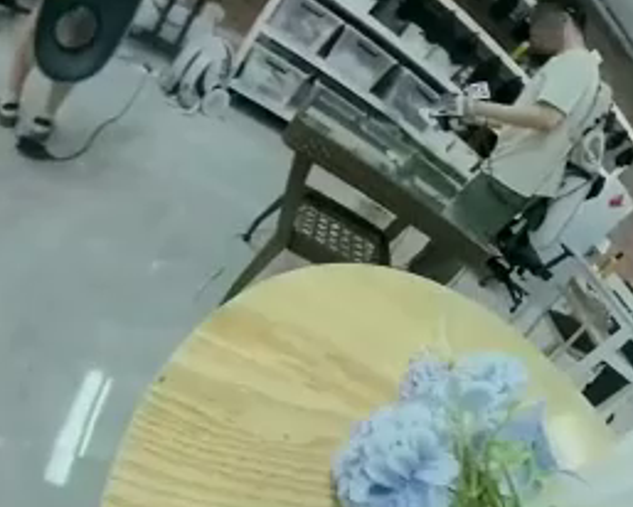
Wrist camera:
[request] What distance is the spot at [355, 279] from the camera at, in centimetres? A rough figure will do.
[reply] Roughly 33 cm from the viewpoint.
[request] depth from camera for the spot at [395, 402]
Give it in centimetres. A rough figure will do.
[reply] 23 cm or so.
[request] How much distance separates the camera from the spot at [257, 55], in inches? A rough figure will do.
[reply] Roughly 107 in from the viewpoint.
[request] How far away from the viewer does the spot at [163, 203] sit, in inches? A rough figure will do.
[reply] I'd say 65 in.
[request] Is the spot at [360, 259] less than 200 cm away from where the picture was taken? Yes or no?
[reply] Yes
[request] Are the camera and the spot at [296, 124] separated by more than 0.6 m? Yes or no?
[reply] Yes
